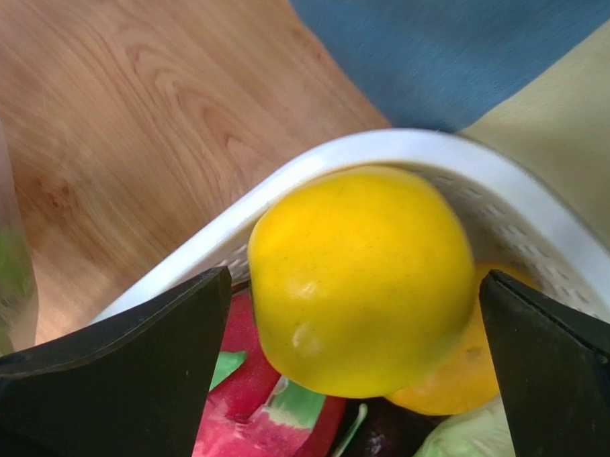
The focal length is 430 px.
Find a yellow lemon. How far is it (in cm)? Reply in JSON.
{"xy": [361, 276], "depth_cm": 11.4}
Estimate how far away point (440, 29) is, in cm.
11.7
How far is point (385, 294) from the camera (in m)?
0.12
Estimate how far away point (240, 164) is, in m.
0.24
